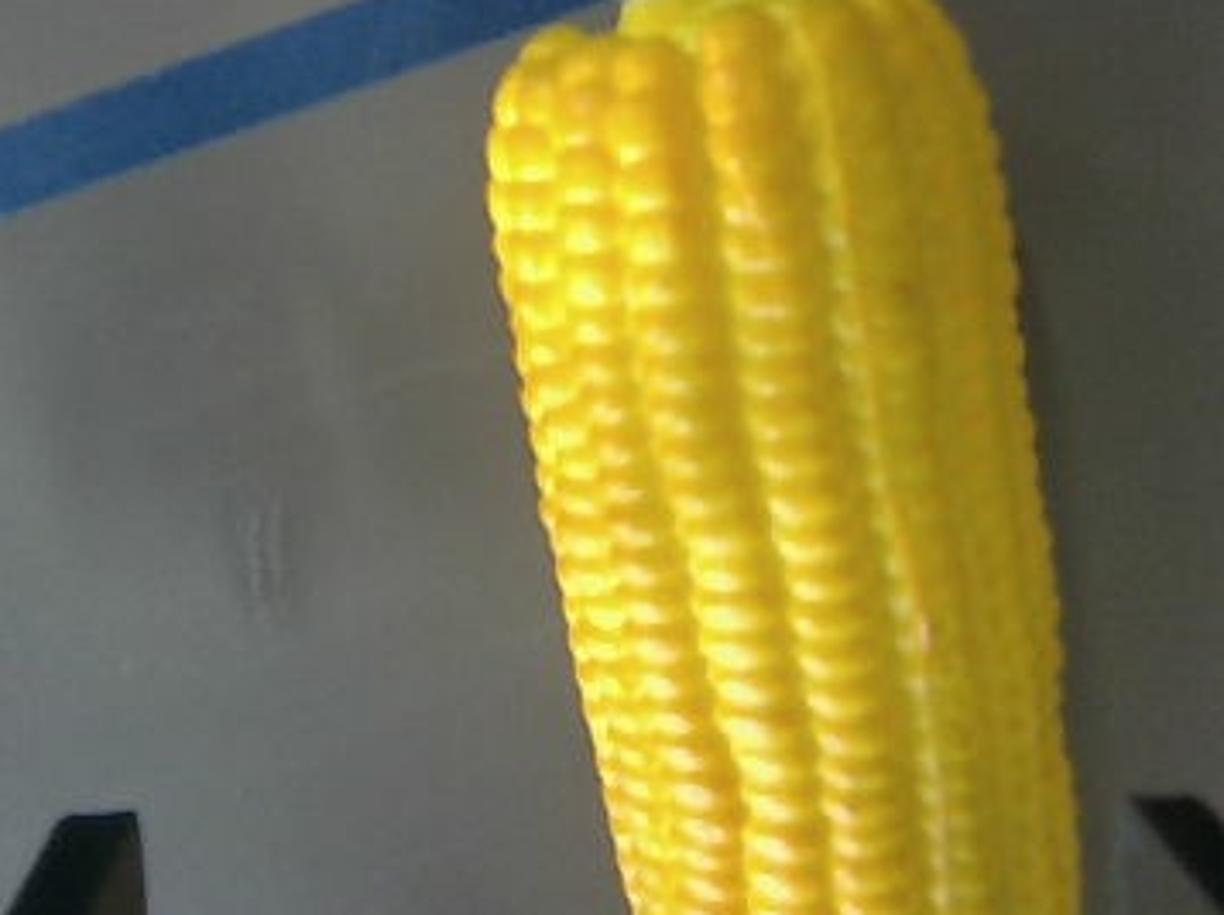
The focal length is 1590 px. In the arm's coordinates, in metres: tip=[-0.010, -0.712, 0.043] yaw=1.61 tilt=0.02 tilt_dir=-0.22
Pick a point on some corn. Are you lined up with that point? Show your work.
Corn: pixel (745, 183)
Going straight down, the gripper lands at: (609, 800)
Offset right in the picture ≈ 0.013 m
Offset up in the picture ≈ 0.067 m
Picture right, in the arm's axes = (cos(yaw), sin(yaw)) = (cos(1.61), sin(1.61)) = (-0.039, 0.999)
Picture up, in the arm's axes = (-sin(yaw), cos(yaw)) = (-0.999, -0.039)
Move = offset right * picture right + offset up * picture up = 0.013 * (-0.039, 0.999) + 0.067 * (-0.999, -0.039) = (-0.067, 0.010) m
Target = tip + move = (-0.010, -0.712) + (-0.067, 0.010) = (-0.077, -0.702) m
Length of the move = sqrt((-0.067)^2 + 0.010^2) = 0.068 m
Lined up (within 0.02 m)? 0.068 >= 0.02, so no
